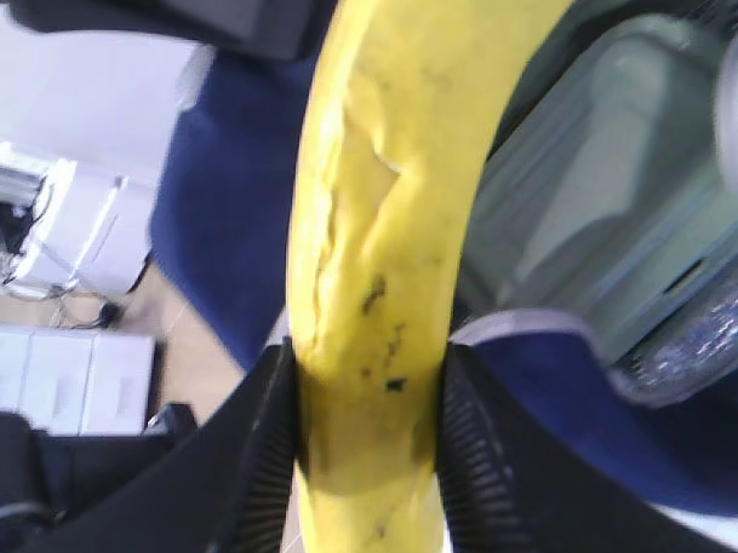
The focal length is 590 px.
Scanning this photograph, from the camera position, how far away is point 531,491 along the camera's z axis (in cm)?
7.1

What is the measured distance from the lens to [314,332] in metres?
0.101

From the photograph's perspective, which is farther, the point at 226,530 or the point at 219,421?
the point at 219,421

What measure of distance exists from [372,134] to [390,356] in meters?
0.037

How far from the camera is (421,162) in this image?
94 mm

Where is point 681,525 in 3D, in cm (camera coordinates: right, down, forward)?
(3.3, 2.6, 6.4)

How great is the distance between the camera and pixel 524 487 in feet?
0.235

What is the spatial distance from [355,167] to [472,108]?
2.1cm

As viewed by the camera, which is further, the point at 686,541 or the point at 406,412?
the point at 406,412

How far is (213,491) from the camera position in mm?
71

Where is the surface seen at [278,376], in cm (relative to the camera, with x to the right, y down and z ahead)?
(-1.5, 1.7, 10.0)

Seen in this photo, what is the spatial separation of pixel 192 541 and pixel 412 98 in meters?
0.067

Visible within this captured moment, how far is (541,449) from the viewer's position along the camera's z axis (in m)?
0.081

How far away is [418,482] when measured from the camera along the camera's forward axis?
112 mm

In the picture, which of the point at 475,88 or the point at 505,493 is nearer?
the point at 505,493

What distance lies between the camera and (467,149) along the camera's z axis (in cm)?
9.6

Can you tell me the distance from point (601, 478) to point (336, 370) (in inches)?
1.75

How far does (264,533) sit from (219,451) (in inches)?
0.55

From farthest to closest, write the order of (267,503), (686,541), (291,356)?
(291,356)
(267,503)
(686,541)

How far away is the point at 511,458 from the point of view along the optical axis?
7.8 centimetres

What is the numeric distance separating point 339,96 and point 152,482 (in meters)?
0.060

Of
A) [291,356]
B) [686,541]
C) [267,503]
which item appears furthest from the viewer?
[291,356]

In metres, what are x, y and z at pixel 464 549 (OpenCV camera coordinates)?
(0.015, 0.043, 0.096)
